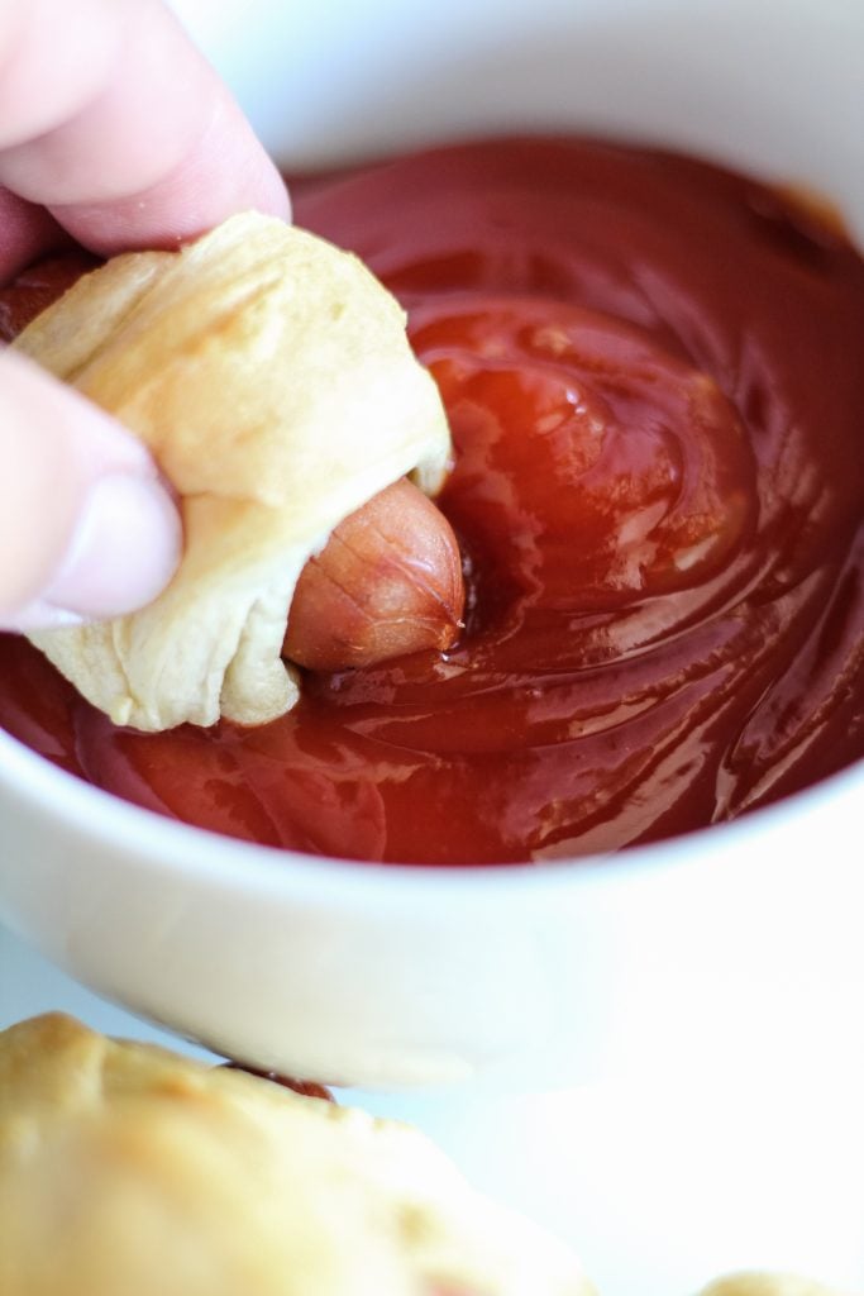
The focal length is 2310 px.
The camera sees the crescent roll dough at (238, 449) at a depth of 175 mm.
The width of the crescent roll dough at (238, 449) is 35 mm.
